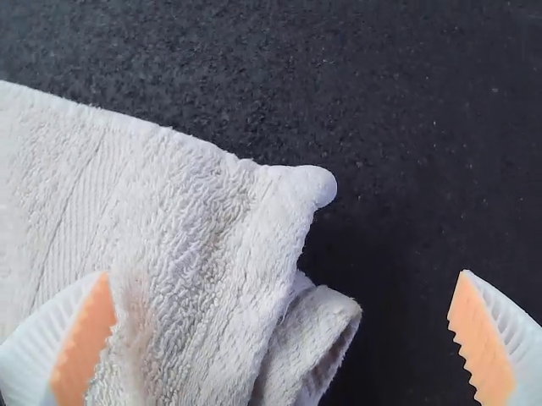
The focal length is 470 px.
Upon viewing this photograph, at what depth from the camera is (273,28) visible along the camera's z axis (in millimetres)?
160

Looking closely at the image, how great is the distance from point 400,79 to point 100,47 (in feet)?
0.41

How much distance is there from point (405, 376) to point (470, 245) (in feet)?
0.15

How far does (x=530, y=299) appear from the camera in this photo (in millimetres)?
124

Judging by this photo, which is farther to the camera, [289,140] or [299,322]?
[289,140]

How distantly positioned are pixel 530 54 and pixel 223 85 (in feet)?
0.38

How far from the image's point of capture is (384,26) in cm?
15.0

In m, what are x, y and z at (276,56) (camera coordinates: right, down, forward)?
(0.000, -0.055, 0.157)

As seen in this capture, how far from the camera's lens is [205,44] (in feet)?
0.54

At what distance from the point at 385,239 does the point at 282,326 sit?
0.143ft

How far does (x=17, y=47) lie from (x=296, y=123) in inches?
6.46

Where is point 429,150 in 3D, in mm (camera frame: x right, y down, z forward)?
(48, -20, 140)

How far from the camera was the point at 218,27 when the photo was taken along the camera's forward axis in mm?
166

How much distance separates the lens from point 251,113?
15.5 centimetres

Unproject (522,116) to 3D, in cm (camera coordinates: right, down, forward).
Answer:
(8.3, -3.3, 13.4)

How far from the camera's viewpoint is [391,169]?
14.2 centimetres

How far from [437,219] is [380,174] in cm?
2.3

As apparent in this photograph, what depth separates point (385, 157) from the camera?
0.14m

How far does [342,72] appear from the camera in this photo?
0.15m
